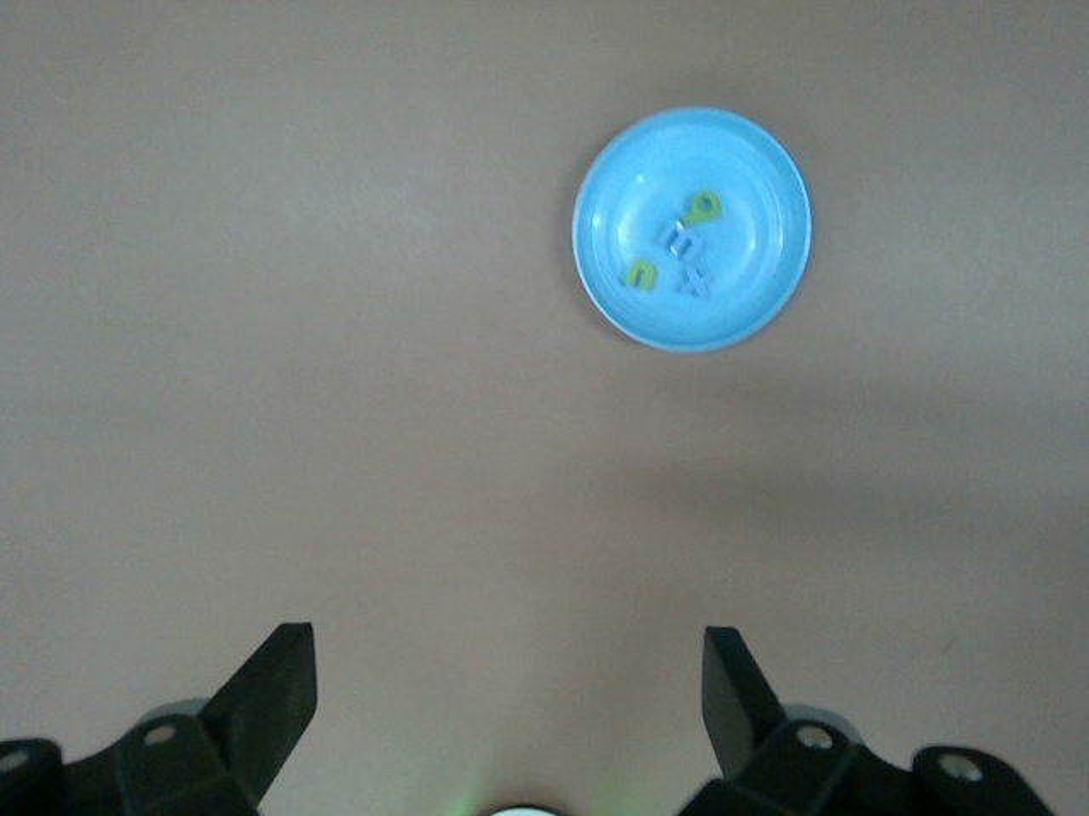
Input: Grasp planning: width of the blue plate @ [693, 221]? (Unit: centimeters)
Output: 19.8
